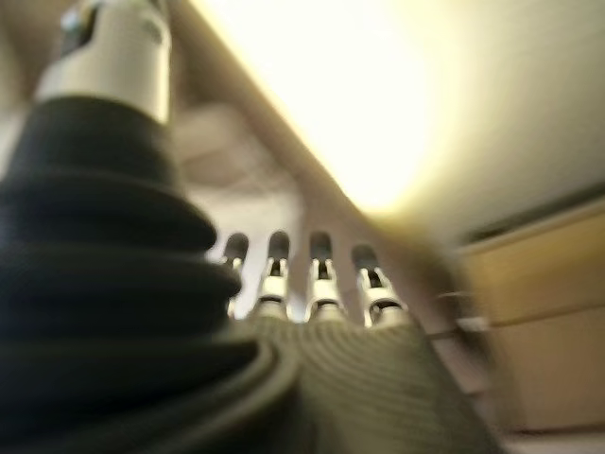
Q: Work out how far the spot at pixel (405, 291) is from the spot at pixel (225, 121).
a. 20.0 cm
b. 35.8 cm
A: b. 35.8 cm
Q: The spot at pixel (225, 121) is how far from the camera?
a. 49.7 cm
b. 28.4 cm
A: b. 28.4 cm
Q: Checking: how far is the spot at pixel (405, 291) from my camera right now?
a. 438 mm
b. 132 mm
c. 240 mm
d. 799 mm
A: a. 438 mm
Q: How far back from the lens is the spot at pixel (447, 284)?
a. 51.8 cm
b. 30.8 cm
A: a. 51.8 cm
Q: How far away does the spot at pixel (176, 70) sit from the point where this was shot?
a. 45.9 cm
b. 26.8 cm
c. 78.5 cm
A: b. 26.8 cm
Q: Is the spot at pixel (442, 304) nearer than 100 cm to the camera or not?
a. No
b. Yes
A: b. Yes
